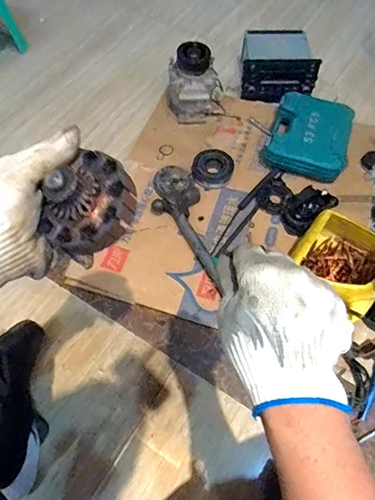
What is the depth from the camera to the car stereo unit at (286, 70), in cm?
117.0
